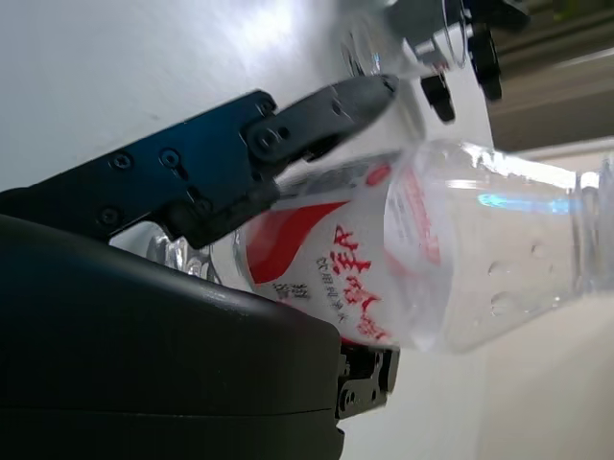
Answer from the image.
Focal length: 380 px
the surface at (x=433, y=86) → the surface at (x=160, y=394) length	45.1 cm
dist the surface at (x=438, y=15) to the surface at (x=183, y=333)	32.0 cm
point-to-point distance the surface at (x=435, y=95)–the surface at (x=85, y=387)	46.2 cm
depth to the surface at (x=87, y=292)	5.2 cm
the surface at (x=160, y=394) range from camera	5.7 cm
